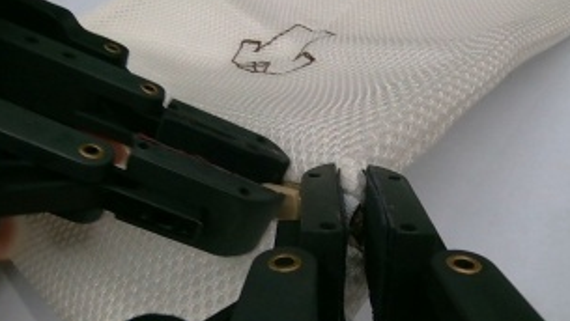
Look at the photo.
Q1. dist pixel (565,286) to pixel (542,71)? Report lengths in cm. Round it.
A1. 14 cm

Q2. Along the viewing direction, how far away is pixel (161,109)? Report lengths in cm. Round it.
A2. 11 cm

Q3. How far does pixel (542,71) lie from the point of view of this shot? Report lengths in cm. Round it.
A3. 23 cm

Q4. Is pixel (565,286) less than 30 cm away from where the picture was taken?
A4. Yep

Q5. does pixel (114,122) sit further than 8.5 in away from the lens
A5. Nope

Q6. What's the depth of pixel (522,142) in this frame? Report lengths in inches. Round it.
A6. 8 in

